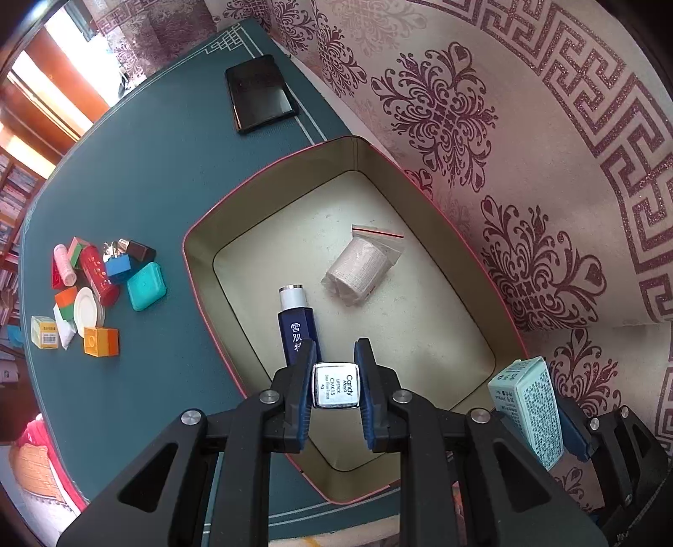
1. Can you see a dark blue bottle?
Yes
2. Where in the image can you see the black phone?
x=261, y=95
3. How far does the spot at pixel x=178, y=148 lie from the point of view of this shot? Tell me briefly.
The distance from the camera to the spot at pixel x=178, y=148 is 234 millimetres.
4. Give a pixel on the teal case, and its distance along the optical axis in mm.
x=146, y=286, 198 millimetres
5. Let me know the depth of the bagged beige roll. Tell me briefly.
Seen from the camera, the bagged beige roll lies at a depth of 163 millimetres.
